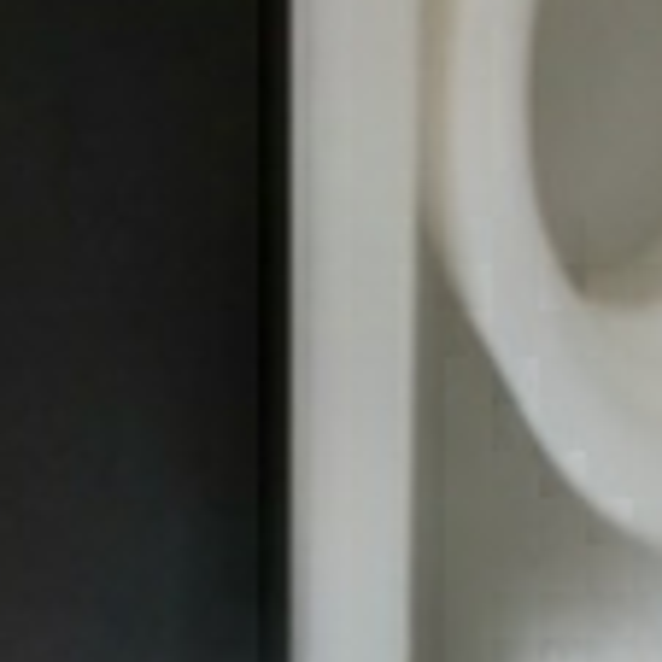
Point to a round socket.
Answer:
(647,102)

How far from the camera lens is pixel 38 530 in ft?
0.30

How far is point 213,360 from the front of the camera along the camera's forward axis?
9.0 centimetres

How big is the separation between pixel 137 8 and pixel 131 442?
0.94 inches

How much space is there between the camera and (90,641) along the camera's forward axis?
94mm

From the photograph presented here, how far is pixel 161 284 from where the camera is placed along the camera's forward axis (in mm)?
90

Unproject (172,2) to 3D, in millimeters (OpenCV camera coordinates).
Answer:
(-15, -17, 86)

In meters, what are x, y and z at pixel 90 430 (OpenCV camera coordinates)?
(-0.024, 0.006, 0.091)

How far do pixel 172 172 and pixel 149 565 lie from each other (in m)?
0.02

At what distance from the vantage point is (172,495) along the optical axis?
92 mm

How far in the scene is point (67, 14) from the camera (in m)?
0.09

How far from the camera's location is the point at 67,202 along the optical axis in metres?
0.09

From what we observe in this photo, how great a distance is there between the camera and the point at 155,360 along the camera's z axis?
0.09m
